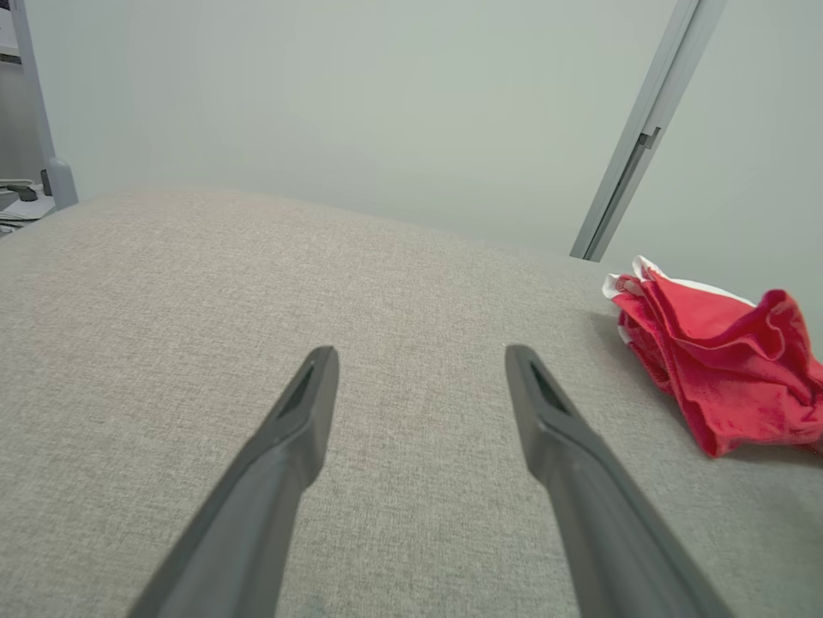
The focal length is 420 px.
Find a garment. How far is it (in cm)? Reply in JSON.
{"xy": [731, 368], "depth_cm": 25.5}
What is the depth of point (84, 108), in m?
0.713
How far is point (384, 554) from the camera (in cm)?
17.6
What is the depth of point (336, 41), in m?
0.648
